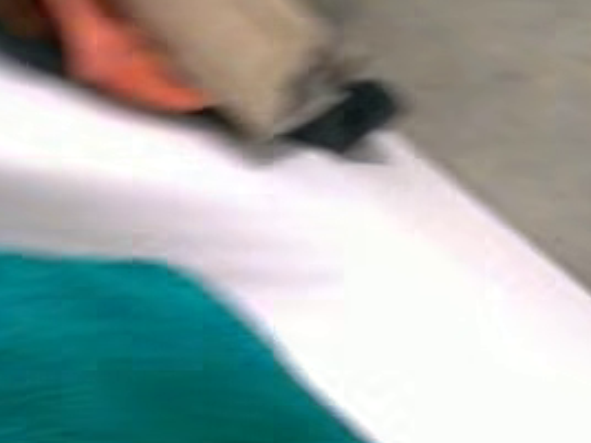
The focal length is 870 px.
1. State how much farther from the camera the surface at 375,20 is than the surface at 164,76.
Roughly 0.320 metres.
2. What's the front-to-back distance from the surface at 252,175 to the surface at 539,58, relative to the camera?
It's 0.203 metres deeper.
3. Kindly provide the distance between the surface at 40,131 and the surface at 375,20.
Roughly 0.471 metres in a straight line.
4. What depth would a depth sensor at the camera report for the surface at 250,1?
About 0.512 metres from the camera.
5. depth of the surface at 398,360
I'd estimate 0.407 metres.
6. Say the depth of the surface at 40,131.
The surface at 40,131 sits about 0.434 metres away.
